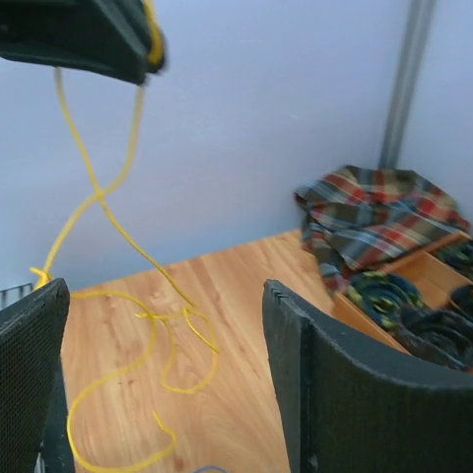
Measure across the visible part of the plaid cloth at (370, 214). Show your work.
Physical size ≈ 26.1 cm
Endpoints: (304, 246), (434, 185)
Size in the image = √((434 − 304)² + (246 − 185)²) = 144 px
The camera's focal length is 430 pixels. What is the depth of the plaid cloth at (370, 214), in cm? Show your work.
Distance = focal length × physical size / size in the image = 430 × 26.1 / 144 = 77.9 cm
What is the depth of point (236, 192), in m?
0.791
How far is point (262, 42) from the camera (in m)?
0.650
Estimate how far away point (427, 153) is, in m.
0.772
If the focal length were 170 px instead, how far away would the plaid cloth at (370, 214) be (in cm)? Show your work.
Distance = focal length × physical size / size in the image = 170 × 26.1 / 144 = 30.8 cm
